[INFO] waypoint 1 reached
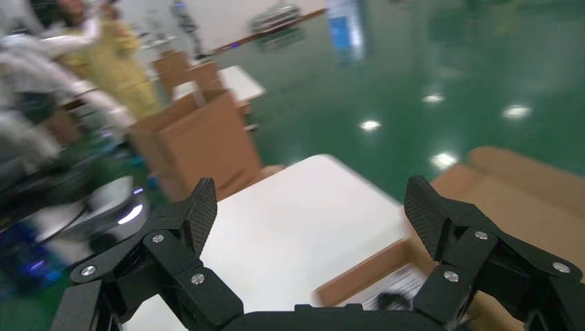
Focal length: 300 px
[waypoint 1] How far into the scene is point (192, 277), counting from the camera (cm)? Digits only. 8.2
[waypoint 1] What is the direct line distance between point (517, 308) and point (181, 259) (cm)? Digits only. 10.5
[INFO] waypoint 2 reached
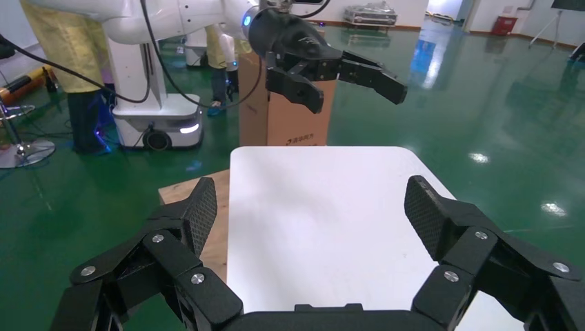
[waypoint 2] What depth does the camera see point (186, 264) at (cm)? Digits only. 8.7
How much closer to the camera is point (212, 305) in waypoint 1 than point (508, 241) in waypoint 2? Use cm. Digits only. 2.3
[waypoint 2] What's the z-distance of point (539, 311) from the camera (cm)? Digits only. 8.5
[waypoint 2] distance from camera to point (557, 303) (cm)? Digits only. 7.7
